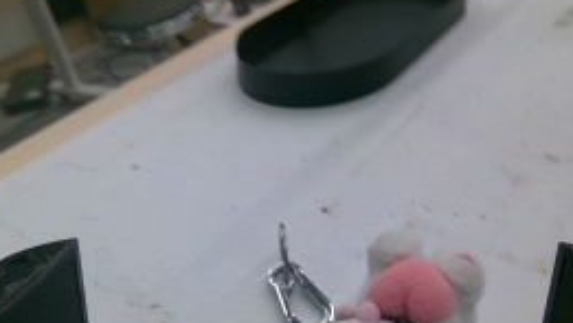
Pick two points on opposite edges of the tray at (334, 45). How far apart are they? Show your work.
True size ≈ 20.5 cm
Opposite edges: (238, 51), (453, 23)
Apparent size = √((453 - 238)² + (51 - 23)²) = 217 px
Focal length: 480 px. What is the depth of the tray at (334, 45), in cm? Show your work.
Distance from the camera = focal length · true size / apparent size = 480 · 20.5 / 217 = 45.3 cm
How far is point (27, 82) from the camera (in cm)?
219.2
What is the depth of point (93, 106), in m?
0.496
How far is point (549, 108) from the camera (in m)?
0.335
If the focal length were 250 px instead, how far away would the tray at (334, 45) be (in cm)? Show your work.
Distance from the camera = focal length · true size / apparent size = 250 · 20.5 / 217 = 23.6 cm
